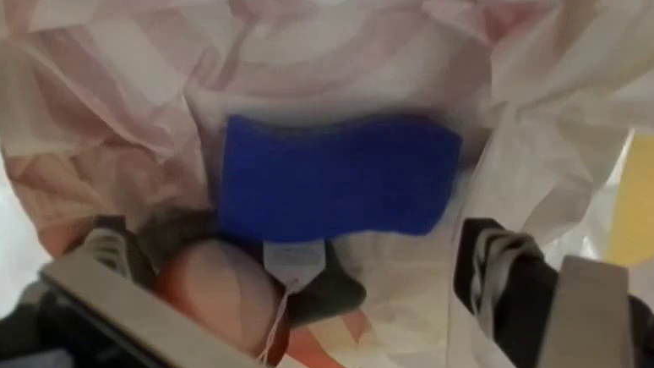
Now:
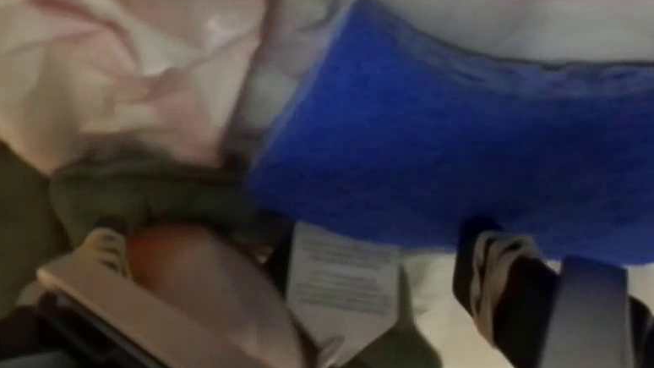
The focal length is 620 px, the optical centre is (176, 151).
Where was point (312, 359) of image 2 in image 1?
[280, 295]
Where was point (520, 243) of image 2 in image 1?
on the gripper
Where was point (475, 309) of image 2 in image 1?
on the gripper
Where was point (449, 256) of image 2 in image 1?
[361, 243]
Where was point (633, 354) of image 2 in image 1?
on the gripper
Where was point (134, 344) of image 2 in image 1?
on the gripper
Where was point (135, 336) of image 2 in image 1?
on the gripper
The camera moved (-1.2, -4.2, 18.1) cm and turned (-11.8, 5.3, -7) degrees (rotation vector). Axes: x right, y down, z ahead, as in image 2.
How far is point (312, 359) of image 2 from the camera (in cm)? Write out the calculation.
Match in image 1: (280, 295)
Lens distortion: small
Without the rotation = (280, 295) rotated by (11.8, -5.3, 7) degrees = (210, 172)
Parallax in y = 172 - 359 = -187 px
Pixels from centre = 172 - 151 = 21 px
Depth = (focal length · move down - pixels from centre · move ahead) / parallax = (620 · (-4.2) - 21 · 18.1) / (-187) = (-2604 - 380.1) / (-187) = -2984.1 / (-187) = 16.0 cm
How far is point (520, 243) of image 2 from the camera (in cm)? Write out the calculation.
Match in image 1: it moves with the camera, so can't triangulate
Estimated depth ≈ 14.2 cm
